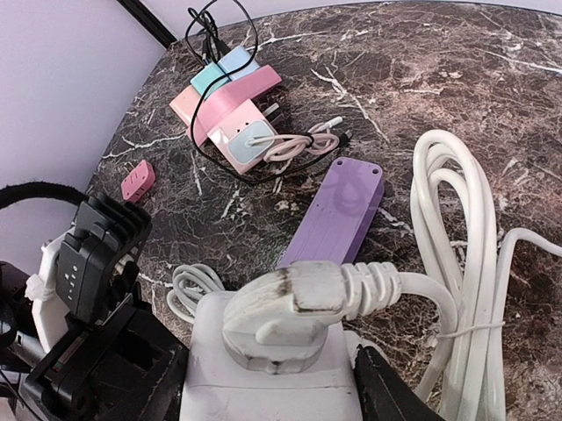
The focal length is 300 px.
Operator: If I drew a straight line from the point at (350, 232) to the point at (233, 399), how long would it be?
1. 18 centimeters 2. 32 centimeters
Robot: 1.
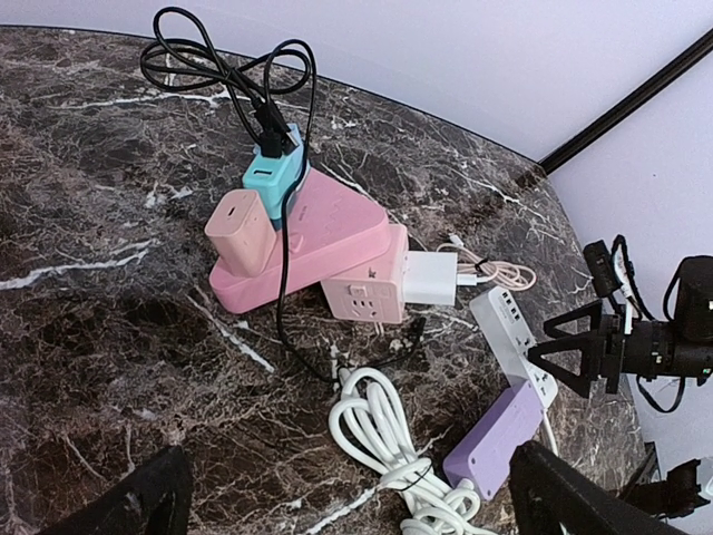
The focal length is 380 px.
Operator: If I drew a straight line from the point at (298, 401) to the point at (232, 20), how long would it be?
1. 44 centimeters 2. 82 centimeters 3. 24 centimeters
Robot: 1.
